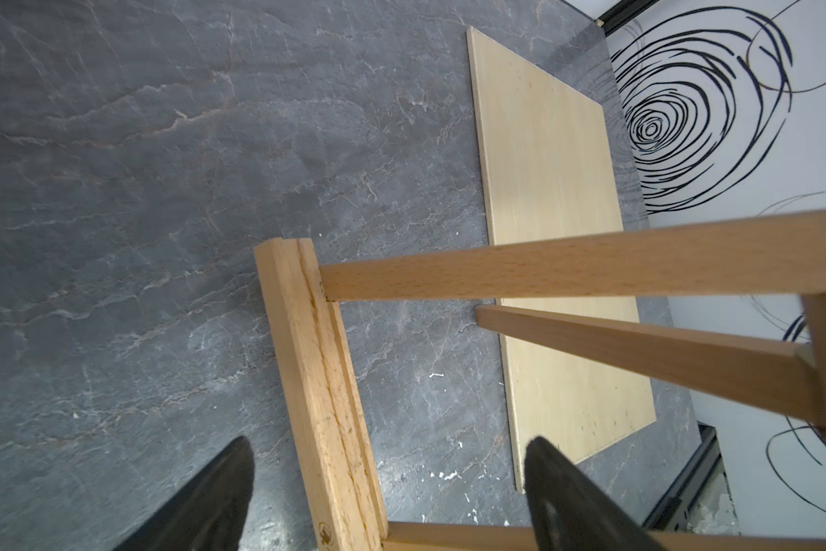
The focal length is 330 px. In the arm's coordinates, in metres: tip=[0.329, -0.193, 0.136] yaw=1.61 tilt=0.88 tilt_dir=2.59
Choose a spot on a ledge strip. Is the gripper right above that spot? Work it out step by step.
Ledge strip: pixel (321, 371)
Where the gripper would land: (308, 408)
Offset right in the image ~ 0.007 m
Offset up in the image ~ 0.015 m
Image right, in the arm's axes = (cos(yaw), sin(yaw)) = (cos(1.61), sin(1.61)) = (-0.039, 0.999)
Image up, in the arm's axes = (-sin(yaw), cos(yaw)) = (-0.999, -0.039)
Move = offset right * image right + offset up * image up = 0.007 * (-0.039, 0.999) + 0.015 * (-0.999, -0.039) = (-0.015, 0.006) m
Target = tip + move = (0.329, -0.193) + (-0.015, 0.006) = (0.314, -0.187) m
Distance to move = sqrt((-0.015)**2 + 0.006**2) = 0.016 m
Lined up (within 0.02 m)? 0.016 < 0.02, so yes
